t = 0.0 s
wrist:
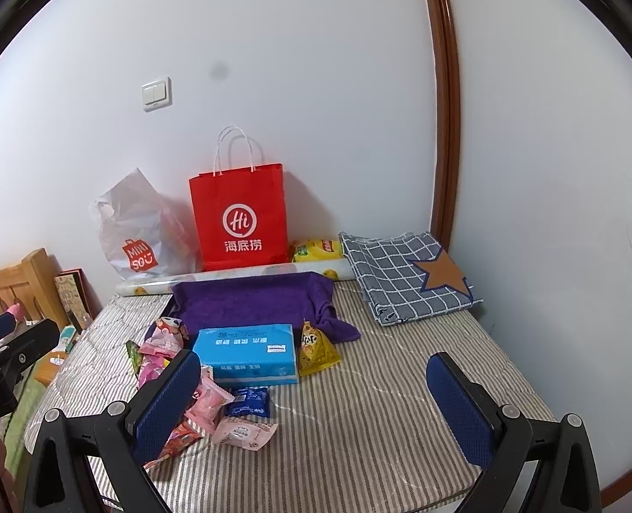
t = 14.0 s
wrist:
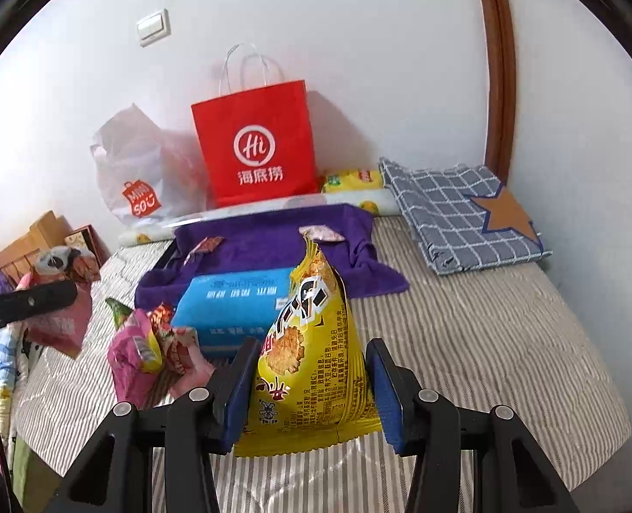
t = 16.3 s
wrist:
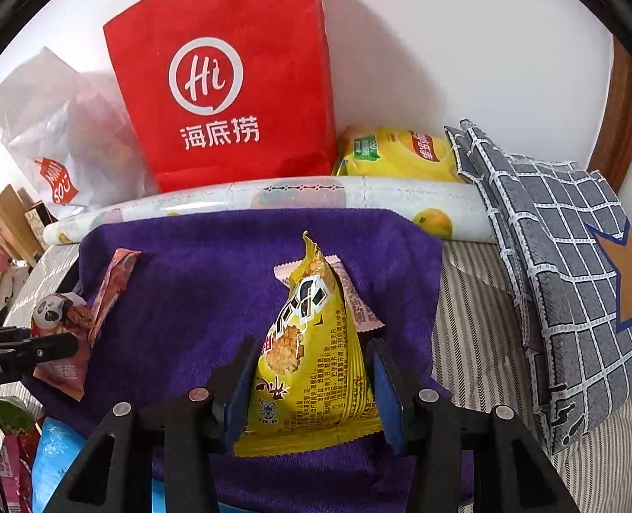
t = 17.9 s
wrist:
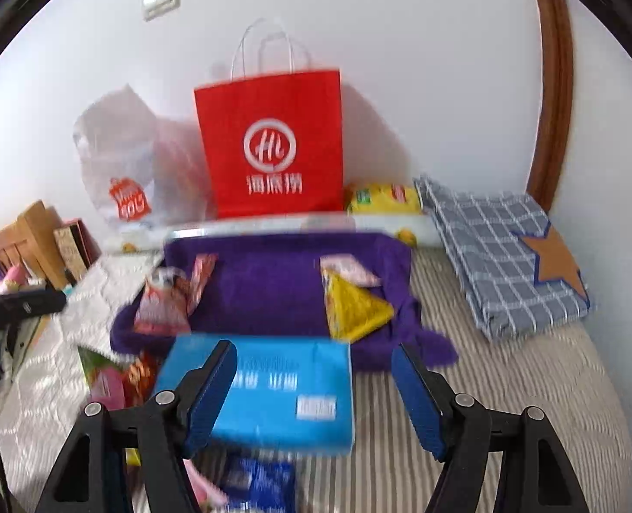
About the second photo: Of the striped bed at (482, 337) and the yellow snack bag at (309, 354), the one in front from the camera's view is the yellow snack bag.
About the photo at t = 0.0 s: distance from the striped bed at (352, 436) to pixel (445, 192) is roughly 0.690 m
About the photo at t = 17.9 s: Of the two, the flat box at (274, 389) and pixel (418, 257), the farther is pixel (418, 257).
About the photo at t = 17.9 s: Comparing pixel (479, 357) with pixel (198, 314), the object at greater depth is pixel (198, 314).
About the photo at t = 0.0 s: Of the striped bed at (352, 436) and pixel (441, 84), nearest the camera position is the striped bed at (352, 436).
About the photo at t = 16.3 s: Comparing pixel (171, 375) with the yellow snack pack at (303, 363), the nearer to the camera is the yellow snack pack at (303, 363).
